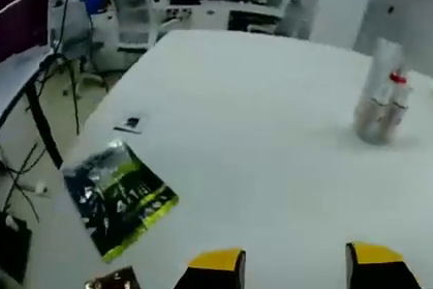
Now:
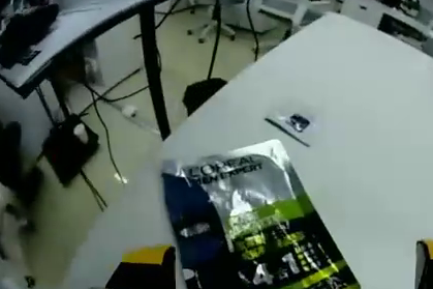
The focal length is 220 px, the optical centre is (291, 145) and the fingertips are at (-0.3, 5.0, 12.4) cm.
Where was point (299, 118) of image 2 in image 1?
[133, 119]
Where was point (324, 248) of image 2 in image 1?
[165, 196]
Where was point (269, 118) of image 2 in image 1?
[116, 127]
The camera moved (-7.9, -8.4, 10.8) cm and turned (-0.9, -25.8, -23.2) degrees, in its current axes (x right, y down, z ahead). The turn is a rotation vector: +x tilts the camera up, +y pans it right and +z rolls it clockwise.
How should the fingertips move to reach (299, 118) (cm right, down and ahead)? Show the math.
Same point in image 1: (133, 119)
Lens distortion: too large to triangulate
Estimated depth: about 25.7 cm
Right of the camera = (x - centre x) * depth / focal length = (299 - 291) * 25.7 / 220 = 0.9 cm
Down from the camera = (y - centre y) * depth / focal length = (118 - 145) * 25.7 / 220 = -3.2 cm
Offset = (right, down, depth) - fingertips = (0.9, -3.2, 25.7) - (-0.3, 5.0, 12.4) = (1.2, -8.2, 13.3) cm
Between the fingers? no
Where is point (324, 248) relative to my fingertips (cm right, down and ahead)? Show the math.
Same point in image 1: (165, 196)
Lens distortion: too large to triangulate
Estimated depth: about 15.6 cm
Right of the camera: about 2.6 cm
Down from the camera: about 8.0 cm
Offset = (right, down, depth) - fingertips = (2.6, 8.0, 15.6) - (-0.3, 5.0, 12.4) = (2.9, 3.0, 3.2) cm
Between the fingers? no
